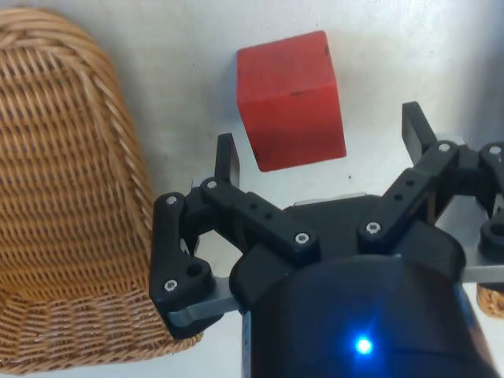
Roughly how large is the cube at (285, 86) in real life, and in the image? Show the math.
Actual span ~ 6.8 cm
Edges: (276, 41), (301, 164)
Span in the image = sqrt((301 - 276)**2 + (164 - 41)**2) = 126 px
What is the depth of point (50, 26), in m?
0.190
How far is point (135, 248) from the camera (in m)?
0.369
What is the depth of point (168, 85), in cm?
28.2
